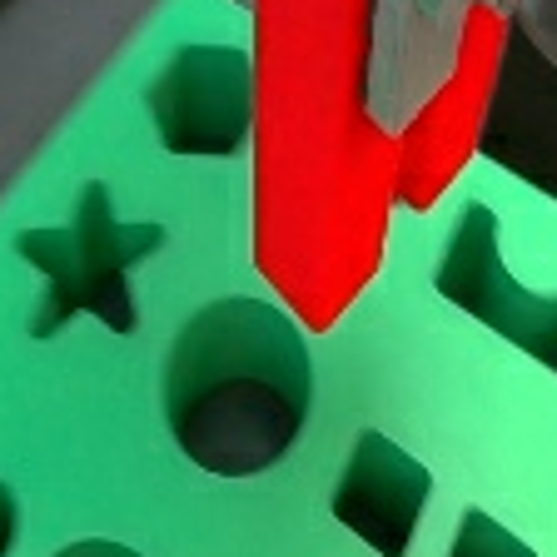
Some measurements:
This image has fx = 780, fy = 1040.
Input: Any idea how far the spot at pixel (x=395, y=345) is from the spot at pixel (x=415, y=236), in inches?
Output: ~1.5 inches
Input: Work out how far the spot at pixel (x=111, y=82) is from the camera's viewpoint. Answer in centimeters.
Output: Somewhere near 33.4 centimeters.
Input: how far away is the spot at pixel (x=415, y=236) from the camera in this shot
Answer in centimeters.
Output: Looks like 30.2 centimeters.
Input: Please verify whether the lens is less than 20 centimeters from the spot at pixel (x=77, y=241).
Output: no
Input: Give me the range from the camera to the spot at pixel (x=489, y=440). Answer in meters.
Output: Close to 0.269 meters.
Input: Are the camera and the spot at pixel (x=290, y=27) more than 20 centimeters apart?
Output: no
